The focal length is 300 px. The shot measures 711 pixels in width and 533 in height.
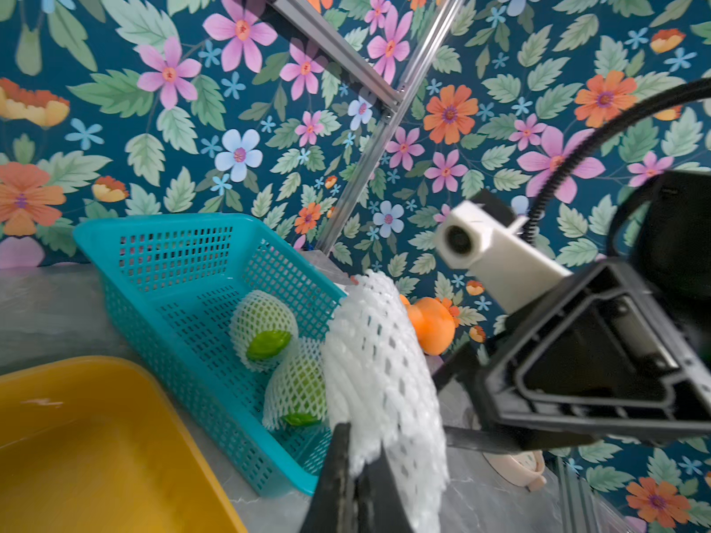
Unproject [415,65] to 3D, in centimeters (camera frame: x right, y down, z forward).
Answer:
(13.7, -43.0, 67.7)

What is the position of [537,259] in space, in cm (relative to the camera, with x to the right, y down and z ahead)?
(10.6, -0.4, 17.1)

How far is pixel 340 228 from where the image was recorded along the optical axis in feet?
2.754

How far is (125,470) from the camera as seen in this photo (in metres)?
0.255

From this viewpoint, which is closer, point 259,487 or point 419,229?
point 259,487

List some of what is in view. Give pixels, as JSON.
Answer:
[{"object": "teal mesh basket", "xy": [170, 276]}]

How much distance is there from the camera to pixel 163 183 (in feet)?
1.435

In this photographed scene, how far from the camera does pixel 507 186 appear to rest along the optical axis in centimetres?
63.6

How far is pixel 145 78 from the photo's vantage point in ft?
1.160

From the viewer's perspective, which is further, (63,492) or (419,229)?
(419,229)

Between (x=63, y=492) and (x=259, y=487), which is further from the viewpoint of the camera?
(x=259, y=487)

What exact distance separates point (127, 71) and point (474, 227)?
16.00 inches

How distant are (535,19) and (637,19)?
162mm

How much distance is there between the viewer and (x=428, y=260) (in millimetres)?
746

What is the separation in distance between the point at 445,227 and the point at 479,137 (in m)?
0.562

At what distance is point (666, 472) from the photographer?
56.3 centimetres

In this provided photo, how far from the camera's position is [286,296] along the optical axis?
49.7 centimetres

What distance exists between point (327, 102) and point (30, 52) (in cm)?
40.3
